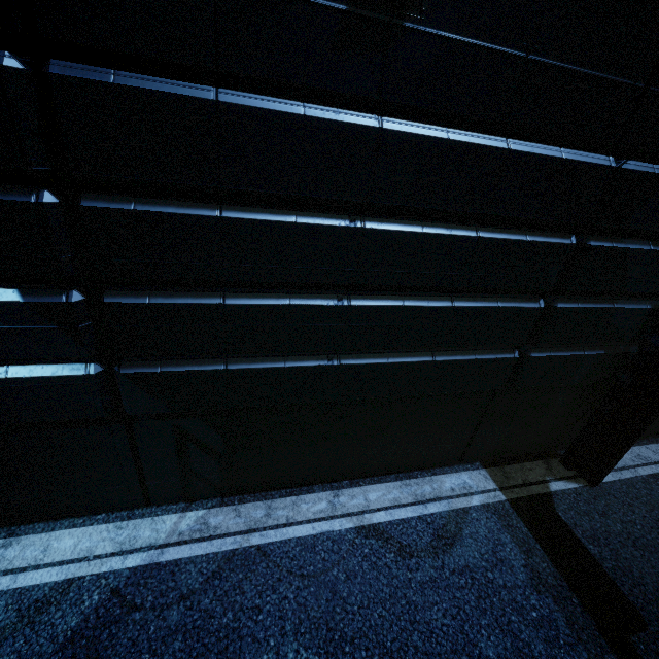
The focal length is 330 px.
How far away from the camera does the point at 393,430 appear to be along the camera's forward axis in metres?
5.96

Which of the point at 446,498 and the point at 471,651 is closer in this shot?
the point at 471,651

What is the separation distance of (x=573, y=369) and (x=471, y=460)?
9.11ft

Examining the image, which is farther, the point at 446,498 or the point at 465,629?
the point at 446,498

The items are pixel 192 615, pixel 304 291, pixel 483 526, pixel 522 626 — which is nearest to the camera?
pixel 304 291

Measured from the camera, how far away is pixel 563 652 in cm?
457

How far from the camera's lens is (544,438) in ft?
24.1

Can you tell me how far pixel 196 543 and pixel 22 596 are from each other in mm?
2132

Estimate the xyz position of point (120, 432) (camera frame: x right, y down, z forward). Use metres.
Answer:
(-2.89, 1.43, 4.56)

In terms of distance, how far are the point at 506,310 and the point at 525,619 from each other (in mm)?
4553

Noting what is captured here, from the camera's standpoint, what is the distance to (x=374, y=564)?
521 centimetres

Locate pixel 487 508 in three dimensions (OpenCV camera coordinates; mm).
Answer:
(3032, 3427, 6320)

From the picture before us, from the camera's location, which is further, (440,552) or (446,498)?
(446,498)

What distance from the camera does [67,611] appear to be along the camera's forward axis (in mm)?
4273

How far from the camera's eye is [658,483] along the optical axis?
7.39 m

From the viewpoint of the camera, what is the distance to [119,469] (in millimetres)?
4898

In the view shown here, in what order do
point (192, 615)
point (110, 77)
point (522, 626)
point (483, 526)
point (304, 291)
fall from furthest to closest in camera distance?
point (483, 526), point (522, 626), point (192, 615), point (304, 291), point (110, 77)

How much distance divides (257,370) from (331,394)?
118 cm

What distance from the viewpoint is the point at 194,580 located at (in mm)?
4734

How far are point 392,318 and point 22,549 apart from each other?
6.28 meters

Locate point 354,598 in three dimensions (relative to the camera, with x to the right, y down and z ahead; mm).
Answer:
(367, 3917, 4793)

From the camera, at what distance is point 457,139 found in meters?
3.38

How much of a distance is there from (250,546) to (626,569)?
640cm
